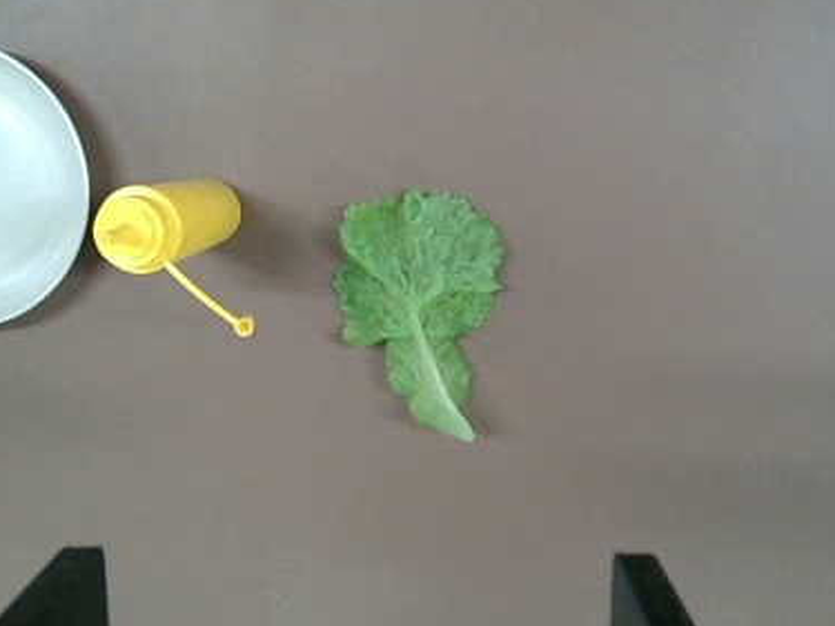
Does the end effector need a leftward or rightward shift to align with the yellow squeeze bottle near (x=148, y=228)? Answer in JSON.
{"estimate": "left"}
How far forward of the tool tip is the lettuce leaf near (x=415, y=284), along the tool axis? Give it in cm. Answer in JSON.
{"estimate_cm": 42.5}
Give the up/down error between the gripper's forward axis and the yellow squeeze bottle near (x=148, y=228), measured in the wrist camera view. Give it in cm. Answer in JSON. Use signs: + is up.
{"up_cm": 4.2}
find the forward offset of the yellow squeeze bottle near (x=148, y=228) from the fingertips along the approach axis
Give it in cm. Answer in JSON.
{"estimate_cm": 30.8}
